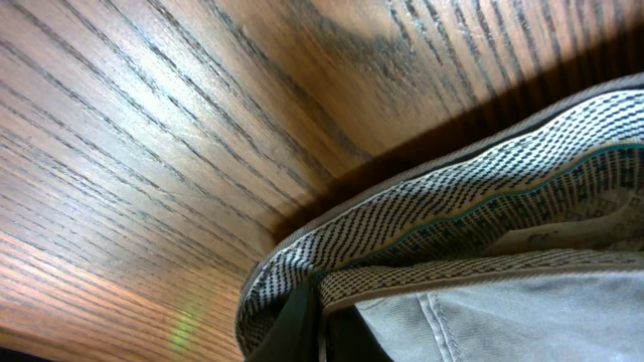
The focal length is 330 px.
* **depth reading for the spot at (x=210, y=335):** 14 centimetres
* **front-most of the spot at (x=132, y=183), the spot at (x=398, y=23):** the spot at (x=398, y=23)
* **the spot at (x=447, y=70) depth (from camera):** 7 centimetres
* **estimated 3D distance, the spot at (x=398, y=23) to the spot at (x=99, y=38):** 6 centimetres
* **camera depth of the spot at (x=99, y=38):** 6 centimetres
